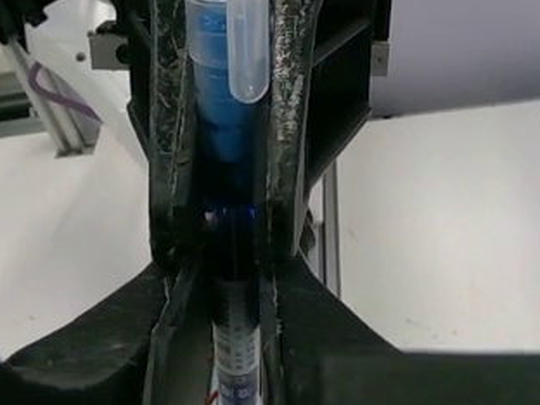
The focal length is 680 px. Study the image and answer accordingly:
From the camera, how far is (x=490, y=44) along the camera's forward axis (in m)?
0.711

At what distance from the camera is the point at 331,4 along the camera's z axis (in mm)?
154

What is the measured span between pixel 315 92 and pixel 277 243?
2.46 inches

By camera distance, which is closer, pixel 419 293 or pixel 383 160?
pixel 419 293

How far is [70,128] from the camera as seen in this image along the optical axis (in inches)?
31.19

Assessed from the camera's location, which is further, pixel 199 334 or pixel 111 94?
pixel 111 94

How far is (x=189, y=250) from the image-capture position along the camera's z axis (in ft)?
0.376

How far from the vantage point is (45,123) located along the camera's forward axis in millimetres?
786

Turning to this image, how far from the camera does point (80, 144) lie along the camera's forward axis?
0.806 meters

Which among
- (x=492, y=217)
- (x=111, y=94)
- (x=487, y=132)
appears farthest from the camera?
(x=487, y=132)

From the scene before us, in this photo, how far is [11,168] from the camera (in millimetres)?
811

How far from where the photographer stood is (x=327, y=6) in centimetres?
15.3

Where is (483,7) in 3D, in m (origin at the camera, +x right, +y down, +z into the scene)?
(0.219, -0.199, 0.681)

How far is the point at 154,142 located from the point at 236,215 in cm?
1.8

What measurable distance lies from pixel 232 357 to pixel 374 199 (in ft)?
1.749

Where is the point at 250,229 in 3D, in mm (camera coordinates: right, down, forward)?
(-3, 4, 115)

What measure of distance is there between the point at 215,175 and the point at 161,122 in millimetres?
12

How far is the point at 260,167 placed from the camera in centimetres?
10.5

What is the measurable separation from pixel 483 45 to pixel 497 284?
27.8 cm

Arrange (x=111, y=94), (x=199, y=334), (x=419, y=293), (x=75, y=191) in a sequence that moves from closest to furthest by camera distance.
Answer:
1. (x=199, y=334)
2. (x=111, y=94)
3. (x=419, y=293)
4. (x=75, y=191)

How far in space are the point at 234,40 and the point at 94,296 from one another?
1.895 ft

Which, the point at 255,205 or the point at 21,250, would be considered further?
the point at 21,250

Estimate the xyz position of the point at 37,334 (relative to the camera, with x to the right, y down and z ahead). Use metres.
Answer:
(-0.213, 0.120, 0.628)
